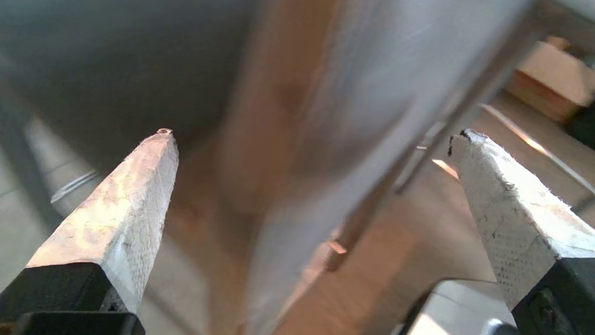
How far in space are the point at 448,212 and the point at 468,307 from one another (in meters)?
0.477

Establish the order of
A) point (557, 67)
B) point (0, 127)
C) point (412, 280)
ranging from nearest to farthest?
point (0, 127) → point (412, 280) → point (557, 67)

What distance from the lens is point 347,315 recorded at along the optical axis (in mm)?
778

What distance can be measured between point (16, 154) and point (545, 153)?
153.0 centimetres

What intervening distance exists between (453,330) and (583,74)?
1272 mm

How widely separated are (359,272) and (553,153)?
971mm

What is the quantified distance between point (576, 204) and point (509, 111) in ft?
1.394

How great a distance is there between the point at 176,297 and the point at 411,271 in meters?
0.540

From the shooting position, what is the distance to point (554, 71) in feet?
4.392

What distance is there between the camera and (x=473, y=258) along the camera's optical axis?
0.954 meters

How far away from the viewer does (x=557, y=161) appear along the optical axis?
1310mm

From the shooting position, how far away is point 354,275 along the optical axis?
2.771 ft

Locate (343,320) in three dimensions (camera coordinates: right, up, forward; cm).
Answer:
(9.6, -32.2, 77.0)

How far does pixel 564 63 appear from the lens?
138.5 cm

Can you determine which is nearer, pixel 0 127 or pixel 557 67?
pixel 0 127

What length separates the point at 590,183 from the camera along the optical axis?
1279 millimetres

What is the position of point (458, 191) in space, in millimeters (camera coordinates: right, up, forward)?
(479, -71, 1102)

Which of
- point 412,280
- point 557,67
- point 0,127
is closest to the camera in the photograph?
point 0,127

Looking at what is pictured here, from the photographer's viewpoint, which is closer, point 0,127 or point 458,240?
point 0,127

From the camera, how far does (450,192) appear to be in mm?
1089

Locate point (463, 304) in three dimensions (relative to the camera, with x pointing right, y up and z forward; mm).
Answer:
(267, -221, 595)

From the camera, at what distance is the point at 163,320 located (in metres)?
0.685
